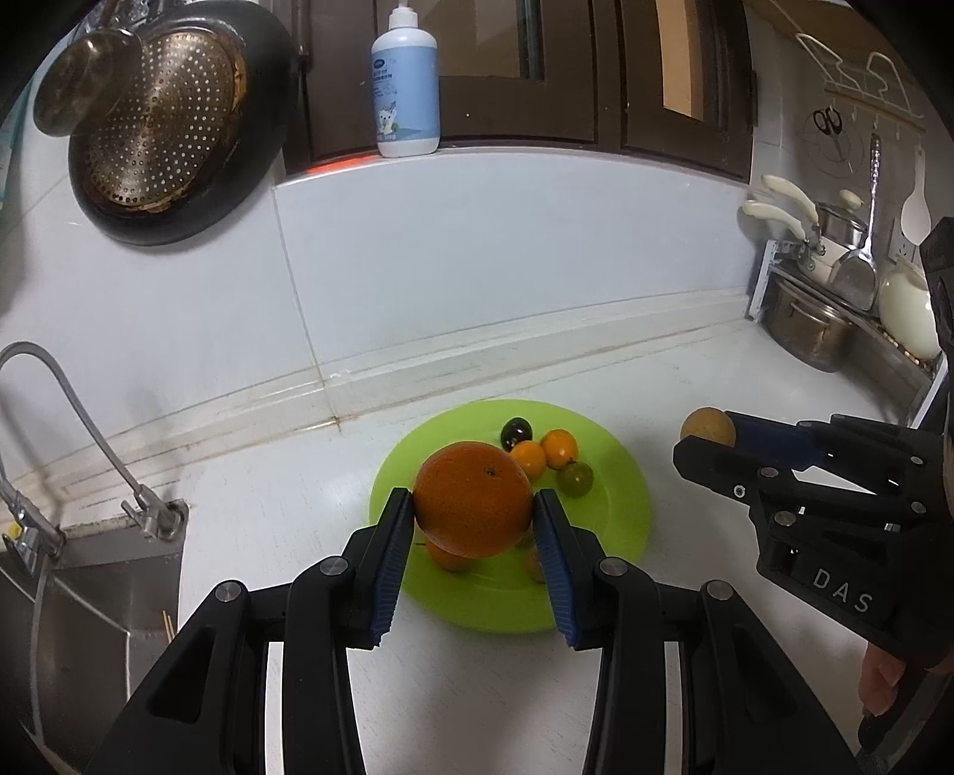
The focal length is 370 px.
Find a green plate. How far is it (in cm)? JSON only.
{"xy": [492, 598], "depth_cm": 21.4}
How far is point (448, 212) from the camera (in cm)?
30.0
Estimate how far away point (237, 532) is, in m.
0.26
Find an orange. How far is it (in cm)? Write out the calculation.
Location: (528, 453)
Edge pixels: (519, 442), (543, 472)
Apparent size = sqrt((543 - 519)**2 + (472 - 442)**2) = 38 px
True size ~ 3.1 cm
Depth = focal length * true size / apparent size = 370 * 3.1 / 38 = 30.2 cm
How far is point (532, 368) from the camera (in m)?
0.43
